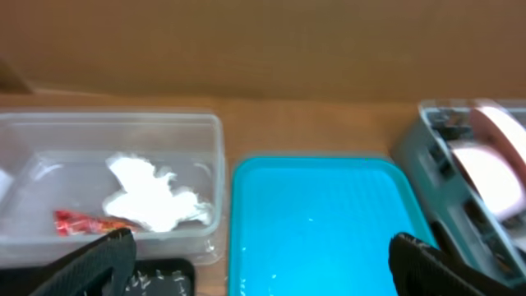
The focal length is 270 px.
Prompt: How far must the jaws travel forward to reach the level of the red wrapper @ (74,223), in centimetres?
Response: Around 20.4 cm to go.

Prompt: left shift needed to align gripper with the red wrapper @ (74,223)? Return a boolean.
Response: true

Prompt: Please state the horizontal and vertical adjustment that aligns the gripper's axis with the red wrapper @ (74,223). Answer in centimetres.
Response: It's 25.6 cm left and 17.4 cm down.

